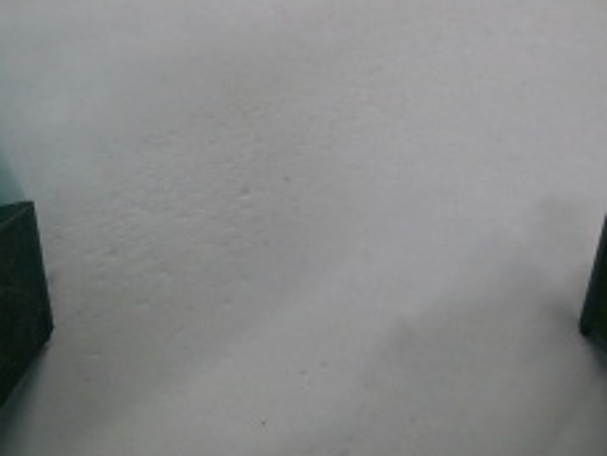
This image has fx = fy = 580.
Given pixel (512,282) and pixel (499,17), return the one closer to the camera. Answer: pixel (512,282)
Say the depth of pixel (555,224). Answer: about 0.109 m
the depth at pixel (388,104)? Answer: about 0.119 m
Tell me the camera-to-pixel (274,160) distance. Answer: about 0.111 m
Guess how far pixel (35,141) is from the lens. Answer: about 0.110 m
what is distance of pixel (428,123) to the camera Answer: about 0.117 m
